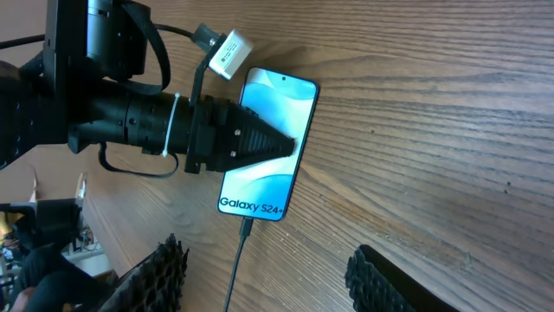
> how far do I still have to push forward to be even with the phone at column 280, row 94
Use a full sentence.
The approach depth from the fingertips to the phone at column 280, row 94 is about 21.3 cm.
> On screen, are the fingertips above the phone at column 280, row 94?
No.
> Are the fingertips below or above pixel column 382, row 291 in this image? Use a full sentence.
The fingertips appear above pixel column 382, row 291 in the image.
